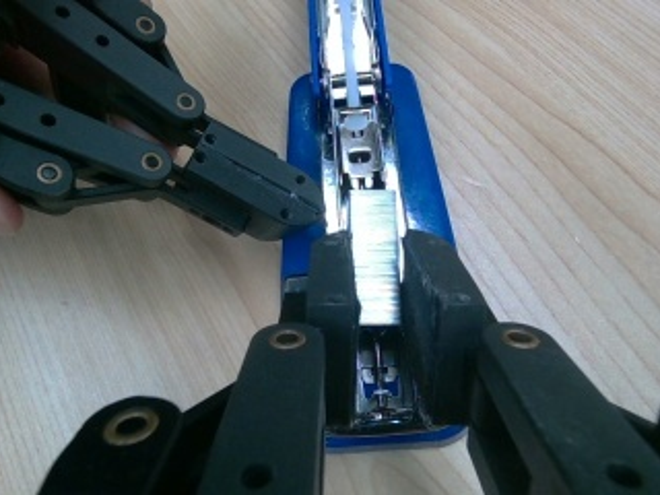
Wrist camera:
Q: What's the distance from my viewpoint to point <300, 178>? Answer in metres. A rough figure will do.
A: Its depth is about 0.13 m.
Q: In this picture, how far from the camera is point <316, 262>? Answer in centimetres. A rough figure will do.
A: It's roughly 8 cm from the lens.
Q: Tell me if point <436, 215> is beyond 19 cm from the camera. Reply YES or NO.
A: NO
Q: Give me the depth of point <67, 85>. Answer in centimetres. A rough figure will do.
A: It's roughly 13 cm from the lens.
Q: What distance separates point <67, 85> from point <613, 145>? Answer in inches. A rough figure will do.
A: About 7 in, straight-line.
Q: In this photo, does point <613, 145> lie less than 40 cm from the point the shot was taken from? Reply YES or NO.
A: YES
